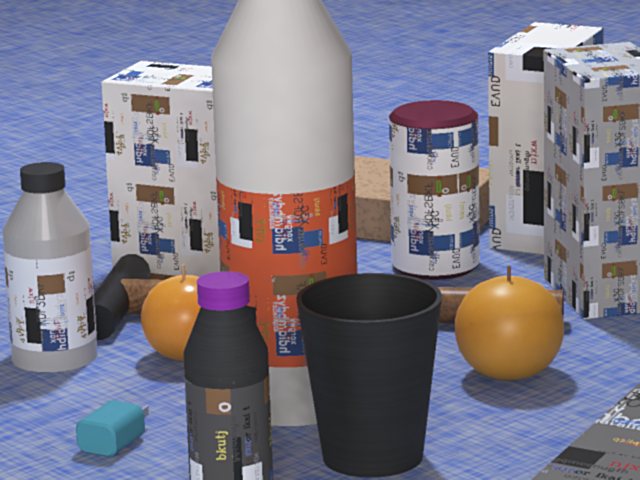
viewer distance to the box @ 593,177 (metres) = 1.72
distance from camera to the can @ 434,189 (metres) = 1.82
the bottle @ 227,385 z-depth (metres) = 1.42
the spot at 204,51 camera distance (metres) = 2.53
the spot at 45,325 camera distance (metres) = 1.68
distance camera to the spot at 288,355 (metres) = 1.57
